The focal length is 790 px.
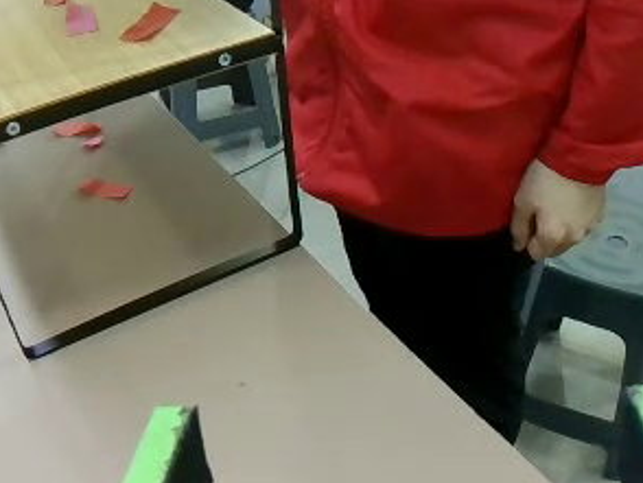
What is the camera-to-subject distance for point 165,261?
22.13 inches

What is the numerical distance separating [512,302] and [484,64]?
0.341m

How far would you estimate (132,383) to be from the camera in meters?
0.468

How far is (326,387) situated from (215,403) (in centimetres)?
6.6

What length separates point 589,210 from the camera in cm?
58.4

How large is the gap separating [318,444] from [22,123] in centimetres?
23.8

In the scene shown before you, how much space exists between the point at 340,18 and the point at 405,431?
13.49 inches

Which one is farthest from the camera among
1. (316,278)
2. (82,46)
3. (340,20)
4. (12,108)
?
(340,20)

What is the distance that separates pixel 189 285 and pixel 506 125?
26.3 centimetres

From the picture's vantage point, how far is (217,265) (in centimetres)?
54.8

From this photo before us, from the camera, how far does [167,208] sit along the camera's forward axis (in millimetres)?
615

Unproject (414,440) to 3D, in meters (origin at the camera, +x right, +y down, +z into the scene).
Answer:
(0.050, 0.110, 0.423)

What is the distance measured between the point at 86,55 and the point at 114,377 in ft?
0.646

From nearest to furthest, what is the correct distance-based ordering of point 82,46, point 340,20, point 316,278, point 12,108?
point 12,108 < point 82,46 < point 316,278 < point 340,20

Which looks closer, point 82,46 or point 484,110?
point 82,46

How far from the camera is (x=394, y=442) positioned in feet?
1.392

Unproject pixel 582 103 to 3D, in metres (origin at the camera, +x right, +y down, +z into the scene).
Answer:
(0.187, -0.098, 0.536)

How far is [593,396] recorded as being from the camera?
146.8 centimetres

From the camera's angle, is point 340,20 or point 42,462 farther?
point 340,20

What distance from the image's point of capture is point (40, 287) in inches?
21.45

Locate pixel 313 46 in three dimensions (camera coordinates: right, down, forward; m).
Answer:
(-0.008, -0.168, 0.667)

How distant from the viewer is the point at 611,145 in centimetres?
54.3

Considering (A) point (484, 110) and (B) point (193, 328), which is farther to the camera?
(A) point (484, 110)
